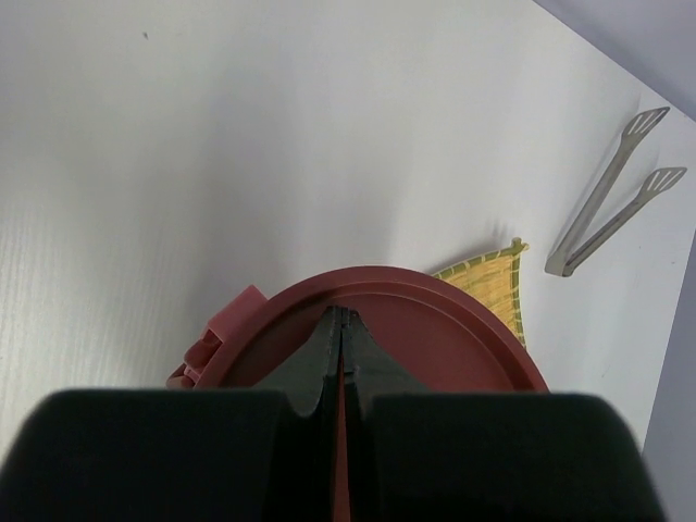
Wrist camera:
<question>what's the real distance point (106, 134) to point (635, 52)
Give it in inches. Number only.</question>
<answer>23.5</answer>
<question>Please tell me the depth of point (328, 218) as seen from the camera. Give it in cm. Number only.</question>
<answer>36.4</answer>
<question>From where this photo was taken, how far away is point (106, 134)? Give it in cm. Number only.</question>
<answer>27.7</answer>
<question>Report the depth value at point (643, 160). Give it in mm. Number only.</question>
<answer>592</answer>
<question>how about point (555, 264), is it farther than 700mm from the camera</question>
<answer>no</answer>
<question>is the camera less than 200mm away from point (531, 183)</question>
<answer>no</answer>
